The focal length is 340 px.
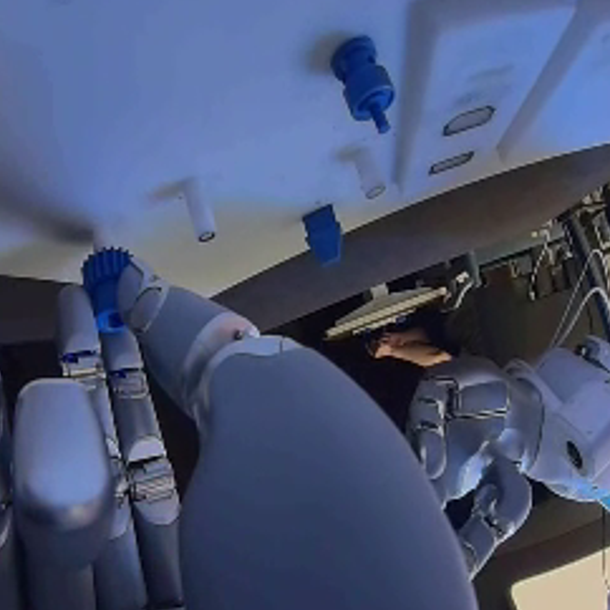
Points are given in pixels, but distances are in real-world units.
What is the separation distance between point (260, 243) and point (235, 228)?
0.04 m

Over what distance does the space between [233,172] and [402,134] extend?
0.243 feet

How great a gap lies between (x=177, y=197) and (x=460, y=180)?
0.17m

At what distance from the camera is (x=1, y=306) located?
0.13 metres

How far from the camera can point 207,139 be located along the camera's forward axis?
0.343 feet

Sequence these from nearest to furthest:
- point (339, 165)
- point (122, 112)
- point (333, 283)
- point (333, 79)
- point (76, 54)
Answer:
point (76, 54)
point (122, 112)
point (333, 79)
point (339, 165)
point (333, 283)

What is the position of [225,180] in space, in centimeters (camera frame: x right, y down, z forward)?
(-2.9, -4.0, 13.0)

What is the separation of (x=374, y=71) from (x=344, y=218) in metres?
0.13

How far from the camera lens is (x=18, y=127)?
0.06 meters

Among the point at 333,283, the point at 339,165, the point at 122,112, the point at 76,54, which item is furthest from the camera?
the point at 333,283

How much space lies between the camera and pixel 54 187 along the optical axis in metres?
0.08

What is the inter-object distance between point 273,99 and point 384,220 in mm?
176

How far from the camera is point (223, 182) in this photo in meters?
0.13

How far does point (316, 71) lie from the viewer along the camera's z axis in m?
0.10

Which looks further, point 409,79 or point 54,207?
point 409,79

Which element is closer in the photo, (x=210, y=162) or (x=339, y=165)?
(x=210, y=162)

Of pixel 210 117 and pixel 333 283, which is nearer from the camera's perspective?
pixel 210 117

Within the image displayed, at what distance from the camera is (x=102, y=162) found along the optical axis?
87mm

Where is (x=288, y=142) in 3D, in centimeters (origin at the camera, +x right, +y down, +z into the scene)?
(-0.4, -4.8, 12.5)

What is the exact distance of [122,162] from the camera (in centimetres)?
9.2

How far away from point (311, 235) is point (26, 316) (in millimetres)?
174

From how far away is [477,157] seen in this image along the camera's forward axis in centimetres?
17.9

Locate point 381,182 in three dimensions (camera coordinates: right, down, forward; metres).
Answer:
(0.034, -0.043, 0.149)
